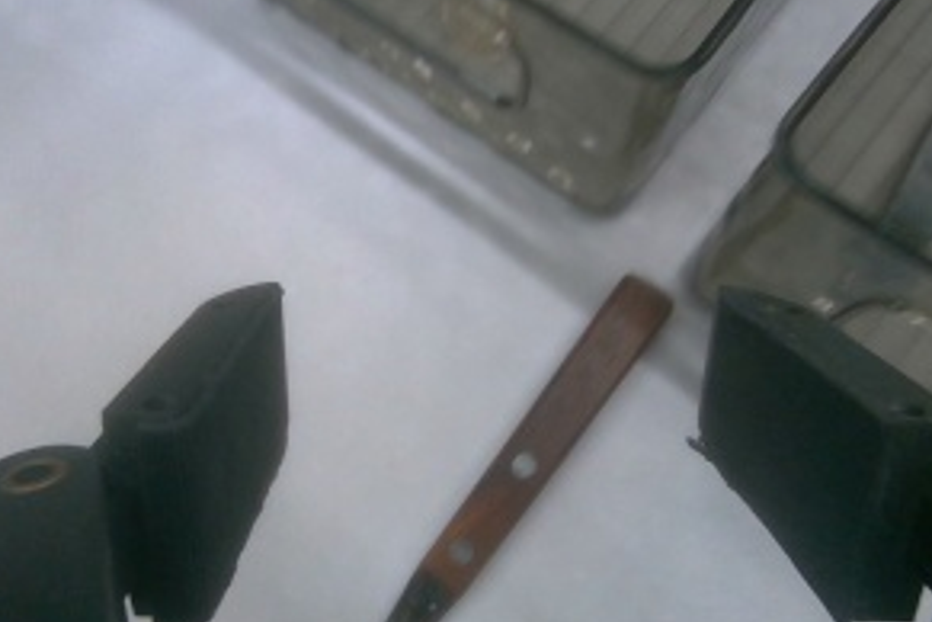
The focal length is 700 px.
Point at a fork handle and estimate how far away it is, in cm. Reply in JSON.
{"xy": [555, 428], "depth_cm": 18.2}
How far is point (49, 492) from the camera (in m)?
0.06
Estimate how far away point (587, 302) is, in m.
0.20
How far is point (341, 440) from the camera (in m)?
0.20
